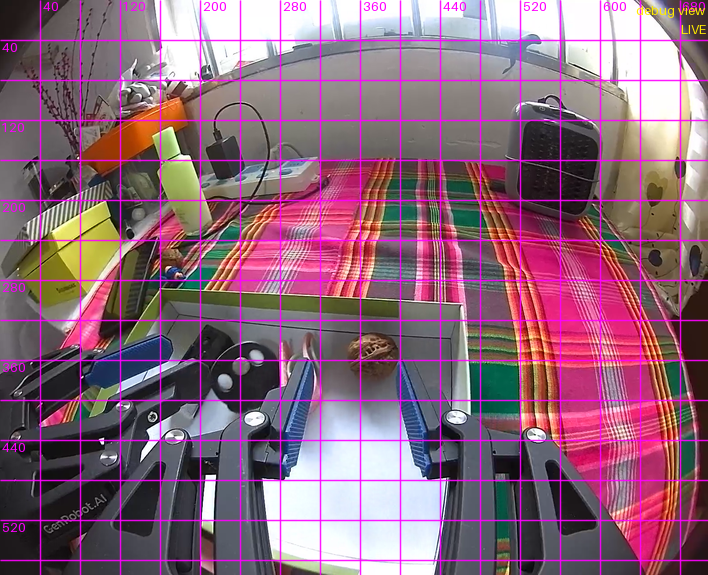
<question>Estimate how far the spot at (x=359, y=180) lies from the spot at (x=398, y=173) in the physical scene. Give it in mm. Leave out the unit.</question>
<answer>60</answer>
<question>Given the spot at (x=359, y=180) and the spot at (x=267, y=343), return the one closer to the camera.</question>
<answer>spot at (x=267, y=343)</answer>
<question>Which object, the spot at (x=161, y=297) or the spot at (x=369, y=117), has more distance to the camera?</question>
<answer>spot at (x=369, y=117)</answer>
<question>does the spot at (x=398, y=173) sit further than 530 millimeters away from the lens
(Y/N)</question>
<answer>N</answer>
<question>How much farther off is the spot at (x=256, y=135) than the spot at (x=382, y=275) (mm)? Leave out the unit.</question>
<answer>269</answer>
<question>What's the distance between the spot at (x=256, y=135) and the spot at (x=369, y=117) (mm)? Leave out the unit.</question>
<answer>241</answer>
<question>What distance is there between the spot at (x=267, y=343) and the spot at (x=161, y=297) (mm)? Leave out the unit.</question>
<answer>113</answer>
